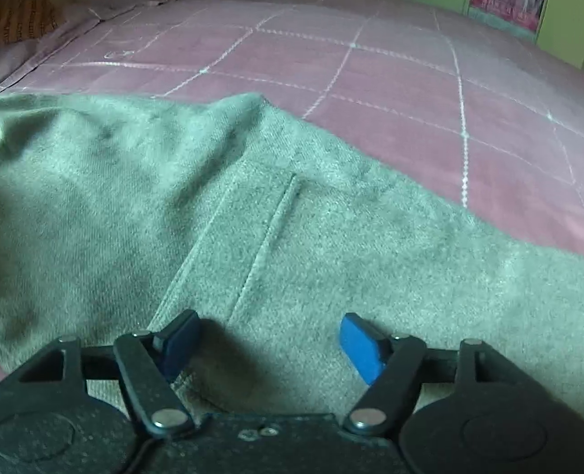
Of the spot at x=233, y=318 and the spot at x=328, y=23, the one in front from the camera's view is the spot at x=233, y=318.
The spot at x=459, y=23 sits 74.2 cm from the camera.
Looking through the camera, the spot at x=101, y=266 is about 16.5 cm away.
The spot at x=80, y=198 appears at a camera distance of 19.5 cm.
